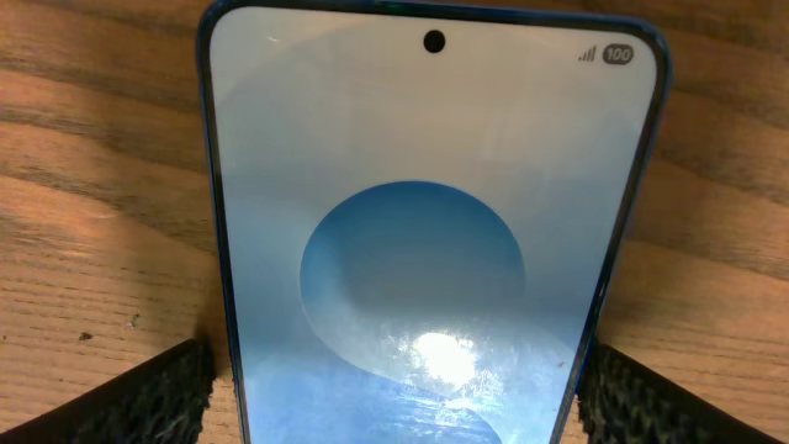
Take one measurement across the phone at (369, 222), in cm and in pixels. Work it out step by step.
True size: about 7.7 cm
Edge pixels: (216, 222), (624, 222)
Size in the image = 624 - 216 = 408 px
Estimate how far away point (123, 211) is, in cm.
8.2
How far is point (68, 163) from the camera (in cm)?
7.8
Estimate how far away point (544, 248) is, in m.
0.076
